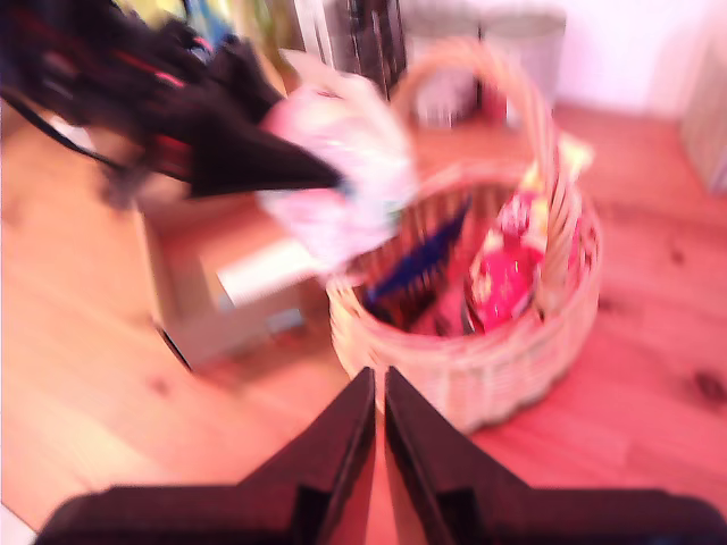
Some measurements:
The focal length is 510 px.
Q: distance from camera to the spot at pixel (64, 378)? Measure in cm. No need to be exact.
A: 50 cm.
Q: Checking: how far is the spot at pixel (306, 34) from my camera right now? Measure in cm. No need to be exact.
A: About 75 cm from the camera.
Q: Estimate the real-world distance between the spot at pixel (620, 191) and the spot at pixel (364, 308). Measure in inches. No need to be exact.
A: 15 in
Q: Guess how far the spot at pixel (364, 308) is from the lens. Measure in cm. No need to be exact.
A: Somewhere near 36 cm.
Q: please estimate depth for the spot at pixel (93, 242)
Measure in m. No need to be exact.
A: Looks like 0.64 m.
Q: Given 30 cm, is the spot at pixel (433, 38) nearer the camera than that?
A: no
